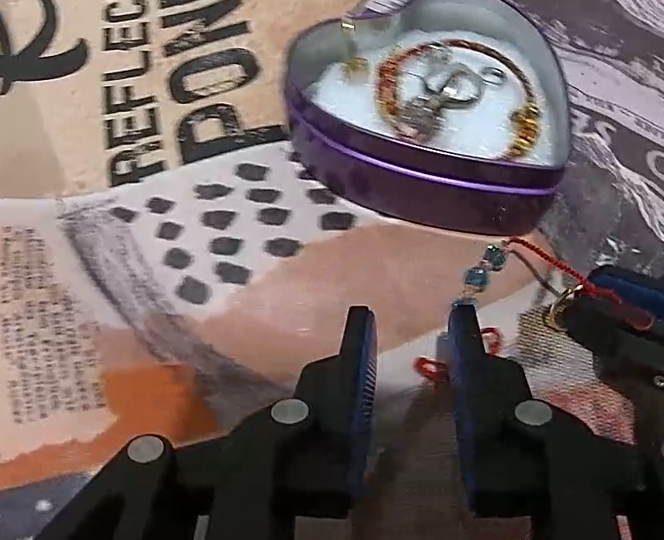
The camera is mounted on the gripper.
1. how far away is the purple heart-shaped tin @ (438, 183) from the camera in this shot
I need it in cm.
13.6 cm.
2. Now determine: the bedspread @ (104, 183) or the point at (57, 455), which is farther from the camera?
The bedspread @ (104, 183).
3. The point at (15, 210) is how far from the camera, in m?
0.140 m.
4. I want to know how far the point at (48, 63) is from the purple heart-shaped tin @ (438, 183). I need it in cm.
18.1 cm.
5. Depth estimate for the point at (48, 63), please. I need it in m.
0.176 m.
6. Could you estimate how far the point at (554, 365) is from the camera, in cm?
13.6 cm.
